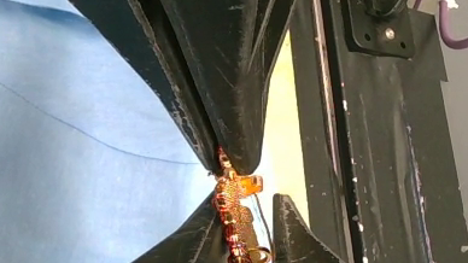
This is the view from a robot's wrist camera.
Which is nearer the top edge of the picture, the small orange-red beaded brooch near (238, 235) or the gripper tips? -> the gripper tips
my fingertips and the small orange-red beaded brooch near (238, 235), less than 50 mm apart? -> yes
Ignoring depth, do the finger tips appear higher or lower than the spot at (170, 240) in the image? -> higher
